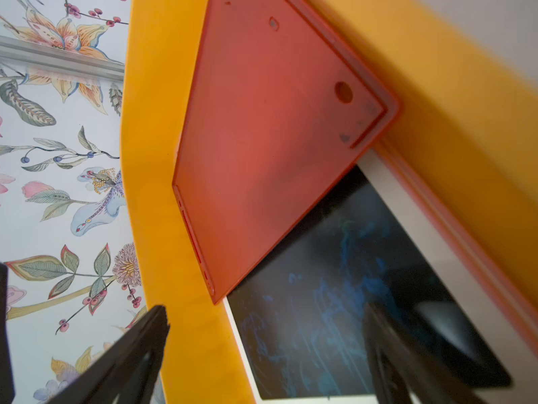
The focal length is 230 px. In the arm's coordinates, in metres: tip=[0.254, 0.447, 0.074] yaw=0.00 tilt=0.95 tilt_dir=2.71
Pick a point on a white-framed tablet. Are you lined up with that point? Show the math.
White-framed tablet: at (330, 297)
Spot straight below the gripper: (325, 290)
Error right in the image ≈ 0.003 m
Error up in the image ≈ -0.002 m
Image right, in the arm's axes = (cos(yaw), sin(yaw)) = (cos(0.00), sin(0.00)) = (1.000, 0.000)
Image up, in the arm's axes = (-sin(yaw), cos(yaw)) = (0.000, 1.000)
Move = error right × image right + error up × image up = 0.003 × (1.000, 0.000) + (-0.002) × (0.000, 1.000) = (0.003, -0.002) m
Goal = tip + move = (0.254, 0.447) + (0.003, -0.002) = (0.257, 0.445) m
Distance to move = √(0.003² + (-0.002)²) = 0.004 m
Lined up (within 0.02 m)? 0.004 < 0.02, so yes
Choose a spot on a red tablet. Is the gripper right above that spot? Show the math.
Red tablet: at (271, 139)
Spot straight below the gripper: (325, 290)
Error right in the image ≈ -0.030 m
Error up in the image ≈ 0.075 m
Image right, in the arm's axes = (cos(yaw), sin(yaw)) = (cos(0.00), sin(0.00)) = (1.000, 0.000)
Image up, in the arm's axes = (-sin(yaw), cos(yaw)) = (0.000, 1.000)
Move = error right × image right + error up × image up = -0.030 × (1.000, 0.000) + 0.075 × (0.000, 1.000) = (-0.030, 0.075) m
Goal = tip + move = (0.254, 0.447) + (-0.030, 0.075) = (0.224, 0.522) m
Distance to move = √((-0.030)² + 0.075²) = 0.081 m
Lined up (within 0.02 m)? 0.081 ≥ 0.02, so no
